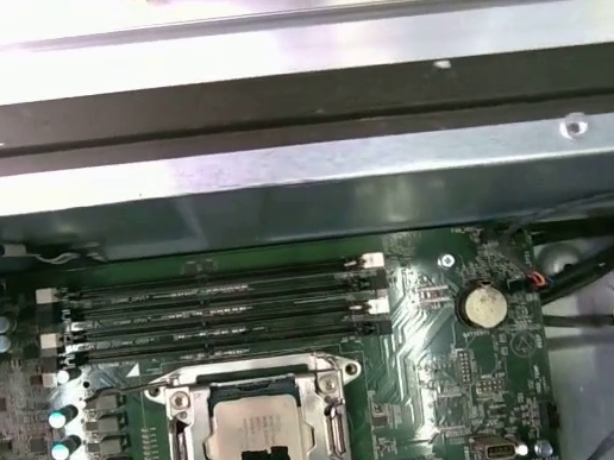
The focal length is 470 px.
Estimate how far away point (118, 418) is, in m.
0.22
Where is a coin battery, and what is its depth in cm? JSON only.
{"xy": [482, 307], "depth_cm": 22.1}
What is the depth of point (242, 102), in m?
0.08
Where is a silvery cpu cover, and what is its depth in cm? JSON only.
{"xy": [181, 440], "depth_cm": 21.9}
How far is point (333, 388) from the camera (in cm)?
21.9
